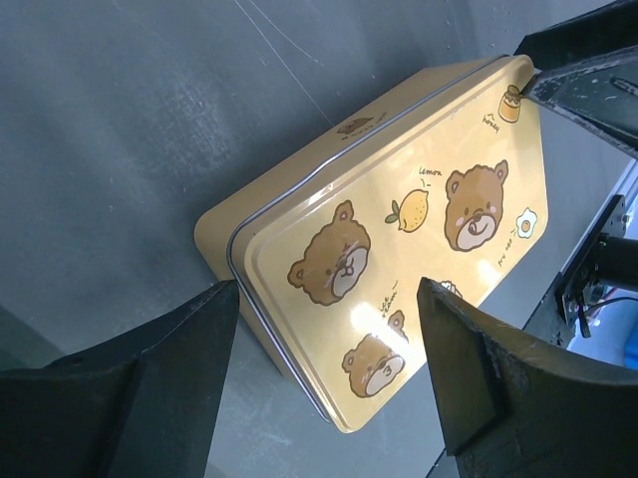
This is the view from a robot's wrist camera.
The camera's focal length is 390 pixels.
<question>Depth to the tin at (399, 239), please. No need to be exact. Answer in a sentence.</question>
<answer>In this image, the depth of the tin at (399, 239) is roughly 0.17 m.</answer>
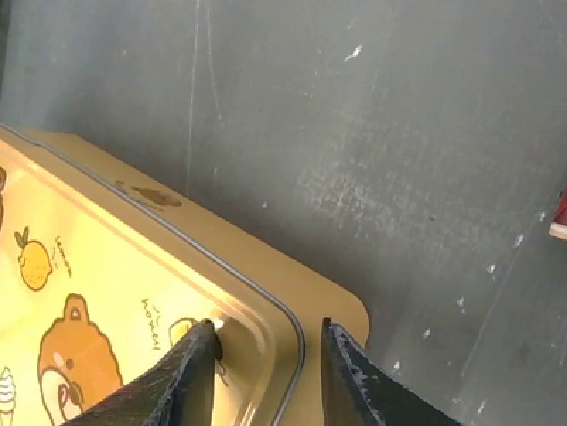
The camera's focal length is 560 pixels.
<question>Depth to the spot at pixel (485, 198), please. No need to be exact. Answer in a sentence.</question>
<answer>In this image, the depth of the spot at pixel (485, 198) is roughly 0.16 m.</answer>
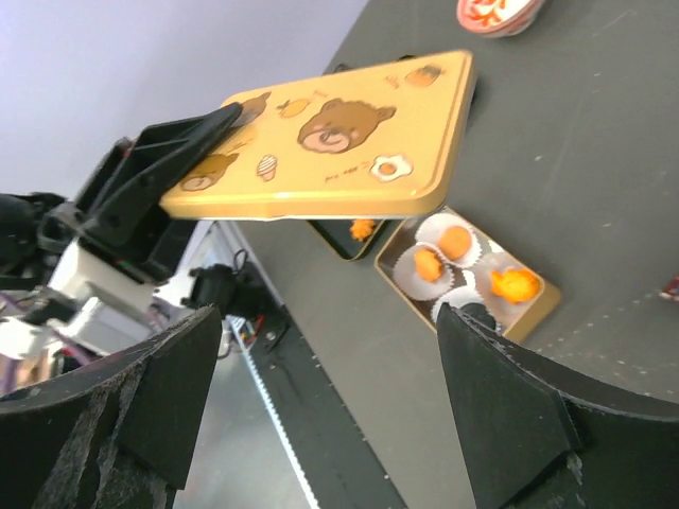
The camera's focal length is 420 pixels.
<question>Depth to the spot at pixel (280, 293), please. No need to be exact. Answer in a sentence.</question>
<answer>In this image, the depth of the spot at pixel (280, 293) is roughly 0.74 m.</answer>
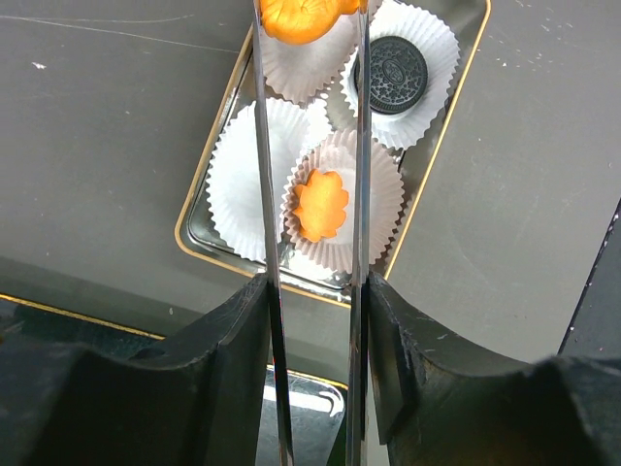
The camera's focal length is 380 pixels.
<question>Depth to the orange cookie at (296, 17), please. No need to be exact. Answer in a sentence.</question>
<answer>In this image, the depth of the orange cookie at (296, 17) is roughly 0.17 m.</answer>
